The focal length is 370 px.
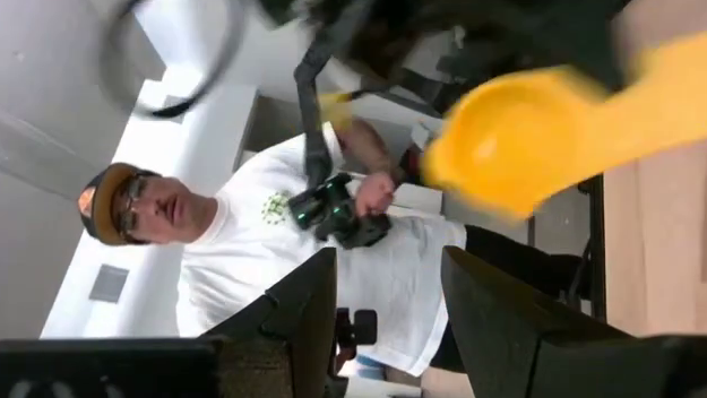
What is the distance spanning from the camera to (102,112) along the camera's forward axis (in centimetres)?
315.2

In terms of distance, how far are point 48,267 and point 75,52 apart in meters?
1.619

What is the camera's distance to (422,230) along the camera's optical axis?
2.669ft

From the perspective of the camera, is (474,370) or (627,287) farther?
(627,287)

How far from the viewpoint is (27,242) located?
247.5 cm

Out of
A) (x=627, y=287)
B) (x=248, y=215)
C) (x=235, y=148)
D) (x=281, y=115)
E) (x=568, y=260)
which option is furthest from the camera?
(x=281, y=115)

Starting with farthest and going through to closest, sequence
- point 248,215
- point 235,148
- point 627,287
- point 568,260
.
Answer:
point 235,148 > point 568,260 > point 248,215 > point 627,287

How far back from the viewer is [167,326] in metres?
2.754

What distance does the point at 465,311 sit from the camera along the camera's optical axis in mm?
86

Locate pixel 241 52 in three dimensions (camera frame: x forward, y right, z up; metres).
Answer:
(3.272, -0.996, 1.303)

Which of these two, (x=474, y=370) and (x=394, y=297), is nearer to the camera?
(x=474, y=370)

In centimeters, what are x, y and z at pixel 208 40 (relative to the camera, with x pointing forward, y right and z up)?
(320.7, -126.3, 138.7)

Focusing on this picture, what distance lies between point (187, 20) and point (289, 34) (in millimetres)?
878

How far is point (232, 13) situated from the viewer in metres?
2.884

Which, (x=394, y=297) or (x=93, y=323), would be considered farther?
(x=93, y=323)

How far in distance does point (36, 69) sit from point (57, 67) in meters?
0.172

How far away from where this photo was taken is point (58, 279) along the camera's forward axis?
274.4cm

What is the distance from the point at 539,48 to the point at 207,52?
3737mm

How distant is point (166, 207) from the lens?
69.4cm

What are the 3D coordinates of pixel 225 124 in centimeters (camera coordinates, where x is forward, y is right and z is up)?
(355.5, -123.2, 71.4)

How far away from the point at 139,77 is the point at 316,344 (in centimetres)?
423.6

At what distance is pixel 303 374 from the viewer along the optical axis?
68mm

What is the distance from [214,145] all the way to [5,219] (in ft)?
5.247
